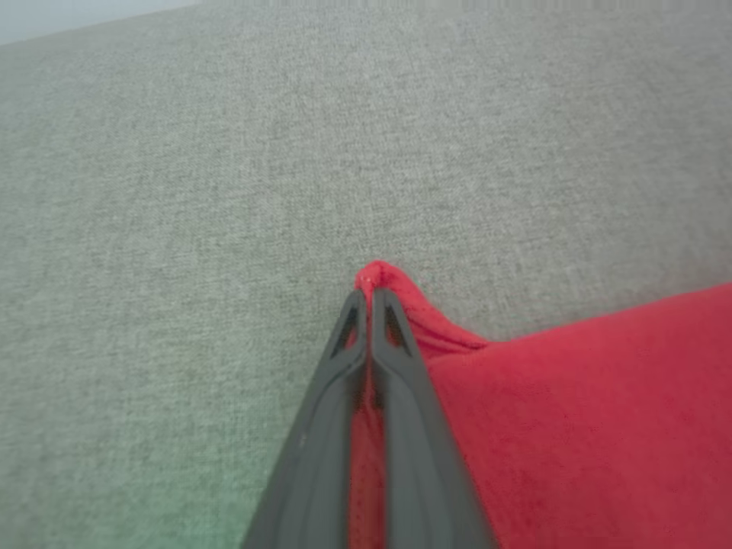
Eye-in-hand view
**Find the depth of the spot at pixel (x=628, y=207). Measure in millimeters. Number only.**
110

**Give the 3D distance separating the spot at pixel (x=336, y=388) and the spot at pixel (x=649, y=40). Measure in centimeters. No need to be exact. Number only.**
17

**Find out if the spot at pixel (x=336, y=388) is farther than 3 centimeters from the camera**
Yes.

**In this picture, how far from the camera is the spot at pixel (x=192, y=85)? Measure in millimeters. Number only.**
148

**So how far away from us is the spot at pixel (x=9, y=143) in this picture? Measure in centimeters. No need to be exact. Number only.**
15

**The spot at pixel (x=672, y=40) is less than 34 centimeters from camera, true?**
Yes.

